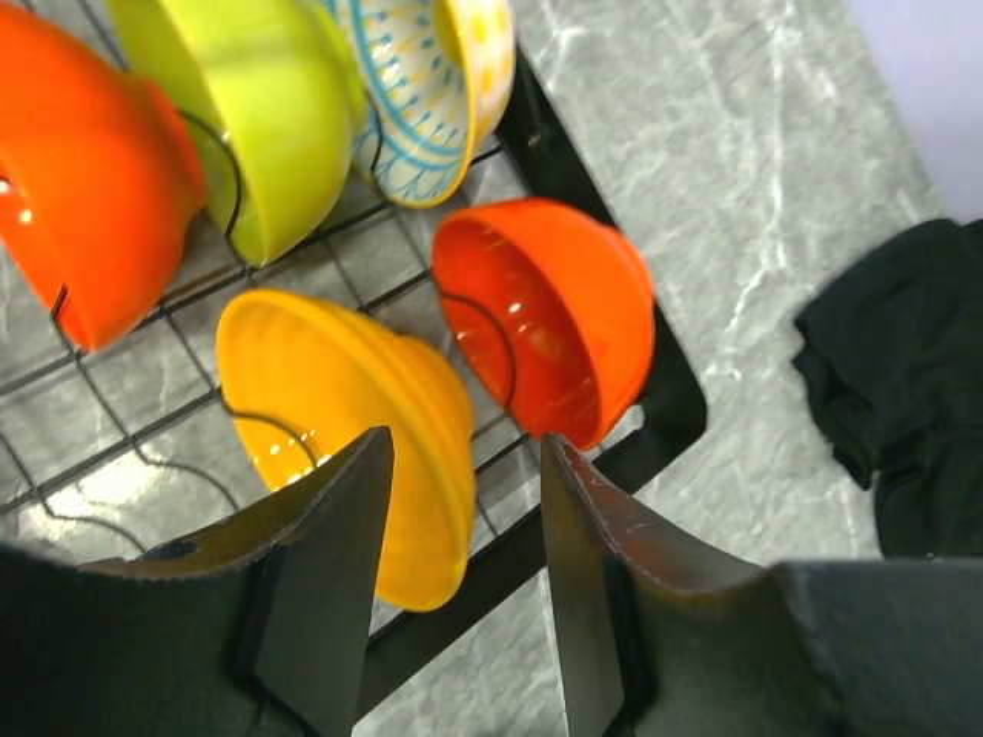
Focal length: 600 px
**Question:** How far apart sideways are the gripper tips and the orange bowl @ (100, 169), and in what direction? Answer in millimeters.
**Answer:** left by 102 millimeters

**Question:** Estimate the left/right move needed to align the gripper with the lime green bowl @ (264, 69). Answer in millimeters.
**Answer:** left by 62 millimeters

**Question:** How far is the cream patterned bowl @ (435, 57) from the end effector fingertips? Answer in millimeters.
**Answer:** roughly 203 millimeters

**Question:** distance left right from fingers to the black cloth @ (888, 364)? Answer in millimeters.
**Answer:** right by 261 millimeters

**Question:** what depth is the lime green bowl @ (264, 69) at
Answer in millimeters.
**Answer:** roughly 175 millimeters

